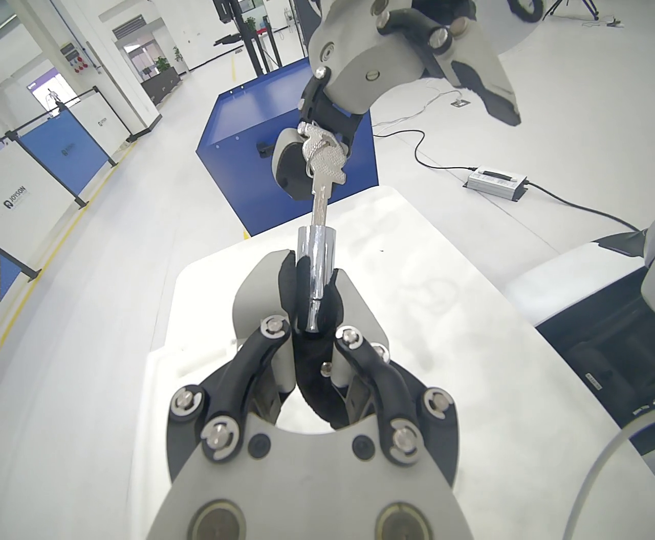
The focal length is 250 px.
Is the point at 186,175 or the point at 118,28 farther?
the point at 118,28

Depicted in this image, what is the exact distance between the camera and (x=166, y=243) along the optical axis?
6.475 feet

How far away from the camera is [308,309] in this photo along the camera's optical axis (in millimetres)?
110

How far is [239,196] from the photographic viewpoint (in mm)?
639

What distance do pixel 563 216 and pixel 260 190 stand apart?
140.0 centimetres

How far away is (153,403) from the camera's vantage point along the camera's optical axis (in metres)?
0.374

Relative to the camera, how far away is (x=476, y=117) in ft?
5.974

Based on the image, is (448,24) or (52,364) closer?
(448,24)

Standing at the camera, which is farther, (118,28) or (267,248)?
(118,28)

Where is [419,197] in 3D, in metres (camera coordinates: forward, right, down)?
(1.459, 0.636, -0.465)

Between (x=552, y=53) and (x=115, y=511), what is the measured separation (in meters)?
4.754

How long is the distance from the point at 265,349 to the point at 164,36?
7677mm

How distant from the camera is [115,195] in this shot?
321.1 cm

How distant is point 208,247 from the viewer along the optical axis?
5.780 ft

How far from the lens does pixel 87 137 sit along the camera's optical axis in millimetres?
3770

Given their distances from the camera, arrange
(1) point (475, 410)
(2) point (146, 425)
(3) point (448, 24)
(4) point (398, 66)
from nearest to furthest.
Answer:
(3) point (448, 24) < (4) point (398, 66) < (1) point (475, 410) < (2) point (146, 425)

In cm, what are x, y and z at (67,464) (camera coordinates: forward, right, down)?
(102.0, -116.7, 90.1)

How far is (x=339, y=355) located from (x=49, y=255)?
13.319 feet

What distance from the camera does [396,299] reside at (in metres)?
0.408

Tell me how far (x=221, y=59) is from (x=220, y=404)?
8103 mm

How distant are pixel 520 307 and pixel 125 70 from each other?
279.33 inches

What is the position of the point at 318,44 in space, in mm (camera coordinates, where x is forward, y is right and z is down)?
(147, 3, -145)

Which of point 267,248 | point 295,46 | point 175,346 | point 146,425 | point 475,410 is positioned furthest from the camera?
point 295,46
